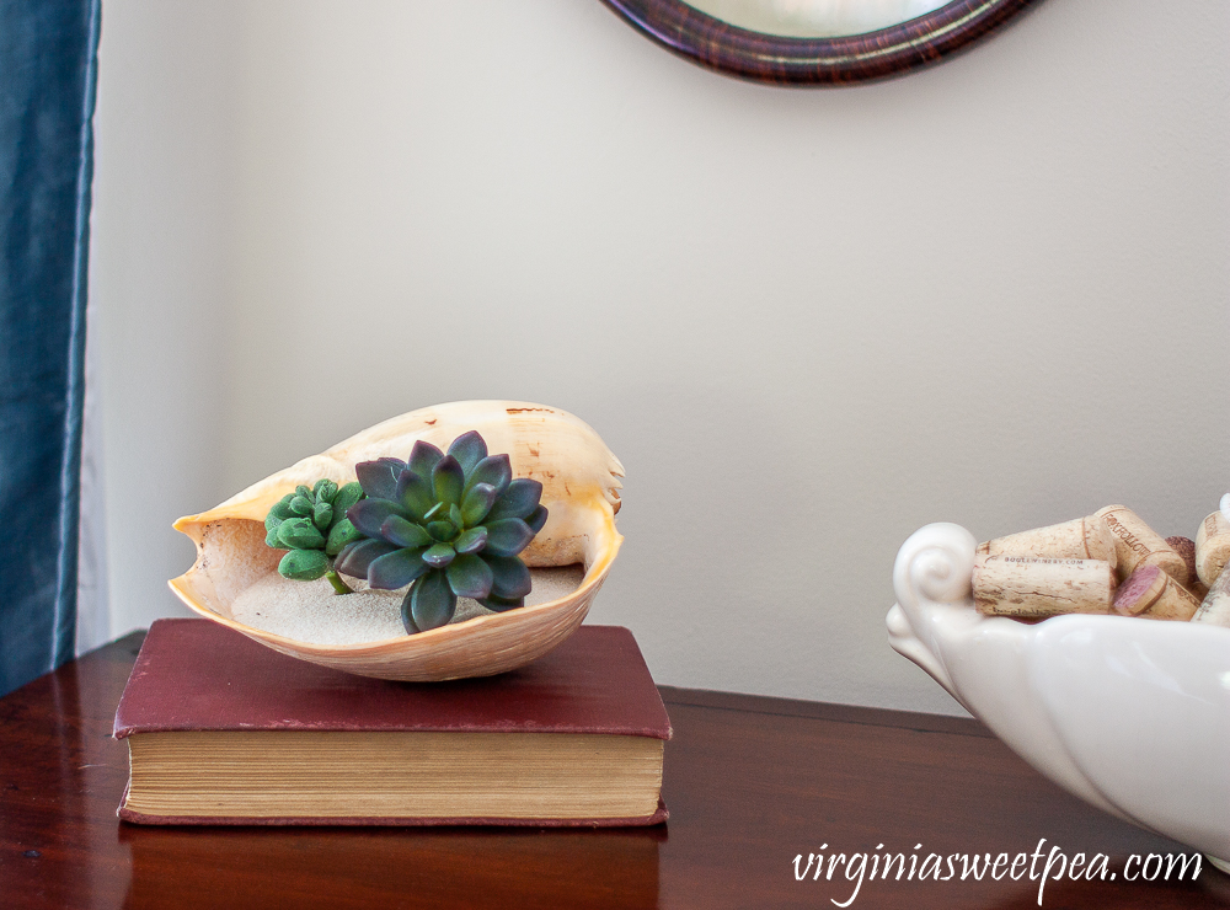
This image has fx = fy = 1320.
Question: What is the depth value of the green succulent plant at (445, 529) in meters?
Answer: 0.433 meters

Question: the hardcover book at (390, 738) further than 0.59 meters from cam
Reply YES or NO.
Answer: NO

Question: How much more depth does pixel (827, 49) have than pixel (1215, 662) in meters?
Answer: 0.183 meters

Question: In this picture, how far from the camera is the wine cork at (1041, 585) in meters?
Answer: 0.436 meters

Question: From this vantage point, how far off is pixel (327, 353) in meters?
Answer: 0.655 meters

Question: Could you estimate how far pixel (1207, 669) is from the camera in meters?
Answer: 0.397 meters

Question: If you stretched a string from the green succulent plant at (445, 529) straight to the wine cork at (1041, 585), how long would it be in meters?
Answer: 0.197 meters

